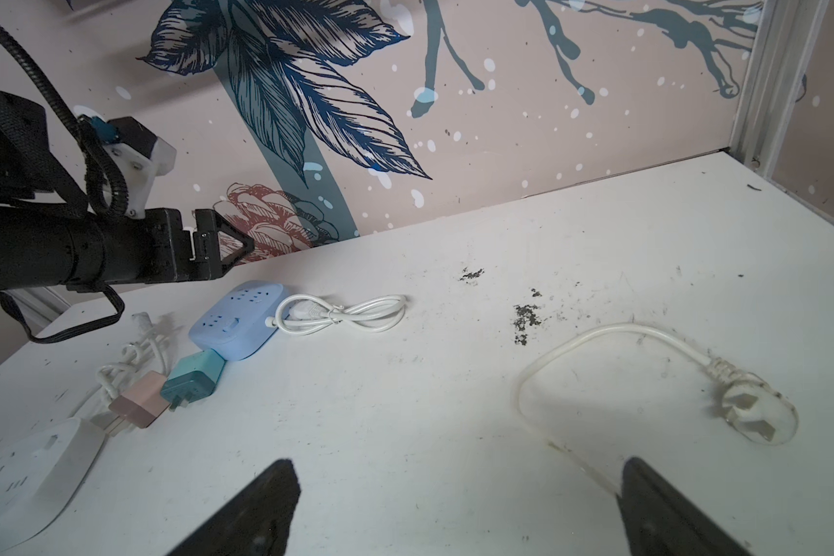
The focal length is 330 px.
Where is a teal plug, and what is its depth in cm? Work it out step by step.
Position in the image: (189, 385)
Edge pixels: (185, 356), (200, 398)
Span in pixels = sqrt((200 - 185)^2 + (398 - 356)^2) = 45 px
Actual span: about 4.9 cm
Distance = focal length * actual span / span in pixels = 330 * 4.9 / 45 = 35.9 cm
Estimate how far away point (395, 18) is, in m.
0.382
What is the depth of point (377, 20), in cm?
38.4
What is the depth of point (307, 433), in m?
0.282
